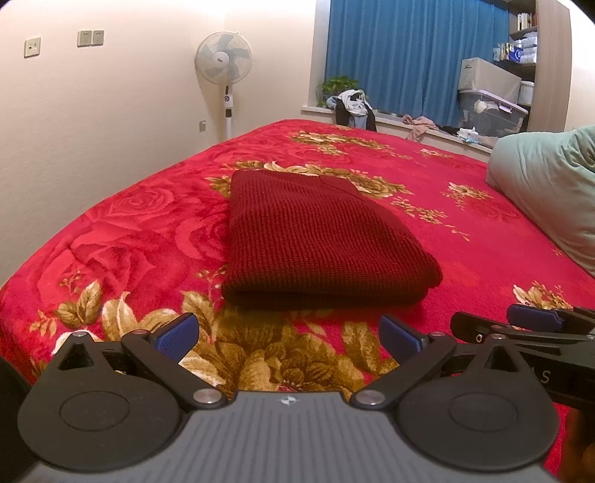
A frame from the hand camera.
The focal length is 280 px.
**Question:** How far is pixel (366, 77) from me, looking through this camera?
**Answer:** ~7.2 ft

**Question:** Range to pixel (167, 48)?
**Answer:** ~4.3 ft

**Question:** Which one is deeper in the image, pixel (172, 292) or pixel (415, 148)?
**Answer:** Pixel (415, 148)

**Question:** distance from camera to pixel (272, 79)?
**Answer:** ~6.1 ft

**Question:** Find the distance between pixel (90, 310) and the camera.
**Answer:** ~0.9 ft

